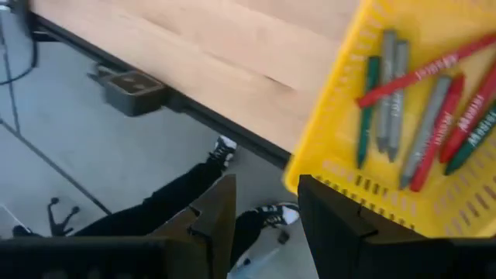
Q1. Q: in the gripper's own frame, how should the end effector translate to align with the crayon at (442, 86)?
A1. right: 11.6cm / up: 3.3cm

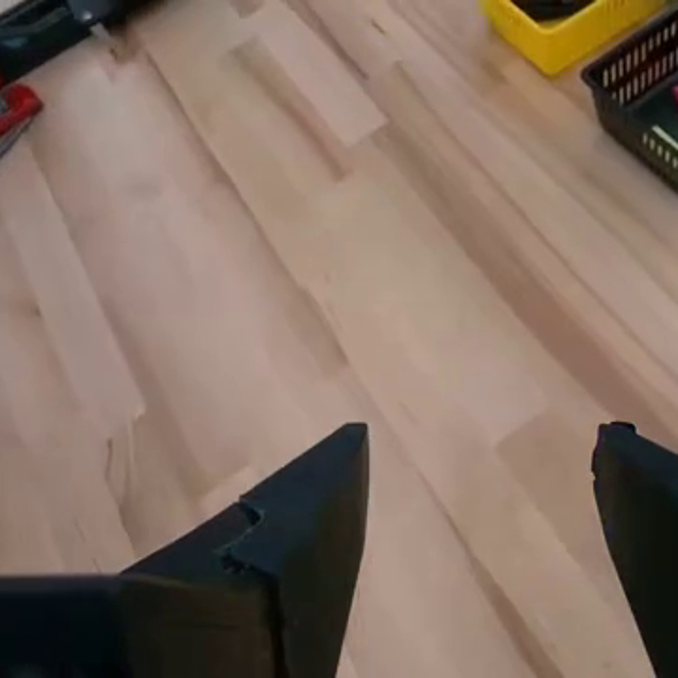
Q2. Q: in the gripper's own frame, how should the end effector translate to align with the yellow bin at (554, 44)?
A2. right: 8.2cm / up: 10.5cm

